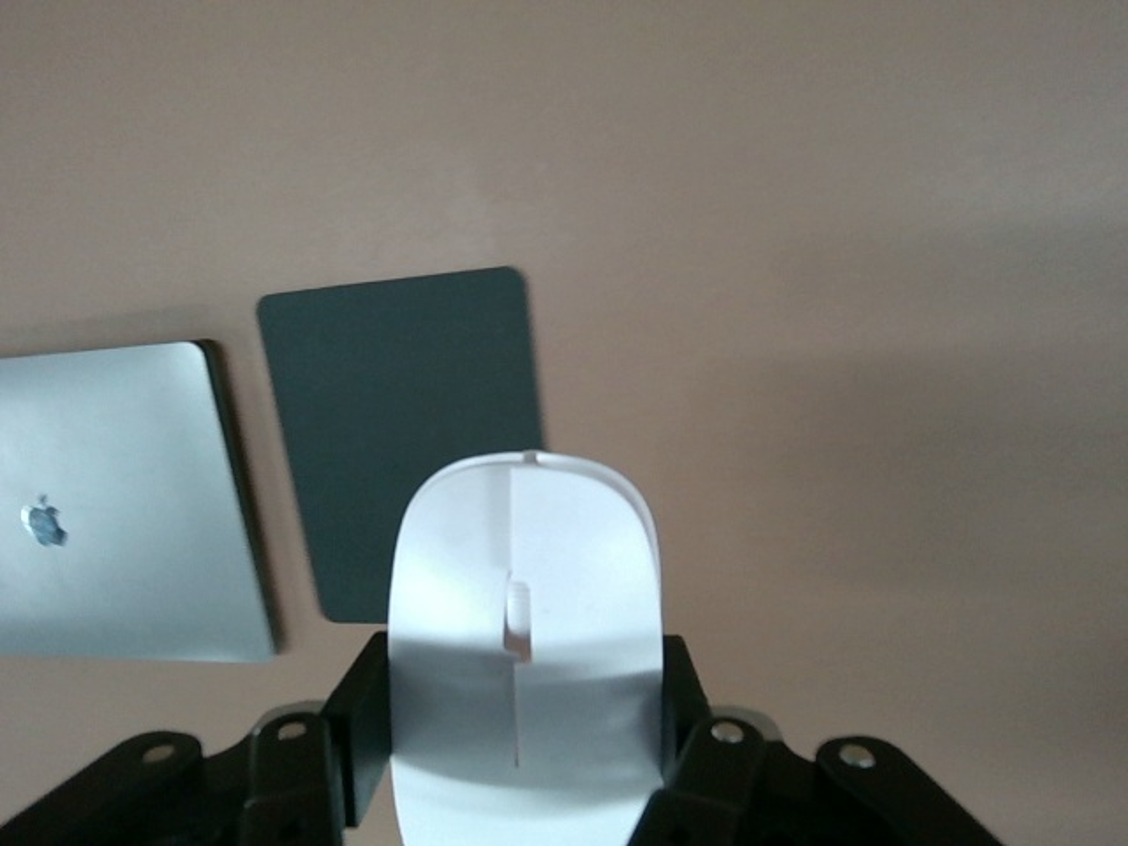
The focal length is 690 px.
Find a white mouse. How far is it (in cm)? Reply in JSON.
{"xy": [526, 607], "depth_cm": 13.3}
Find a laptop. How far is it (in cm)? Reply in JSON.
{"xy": [127, 550], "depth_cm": 44.3}
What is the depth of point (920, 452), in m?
0.339
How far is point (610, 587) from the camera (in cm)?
13.1
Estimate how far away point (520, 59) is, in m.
0.329
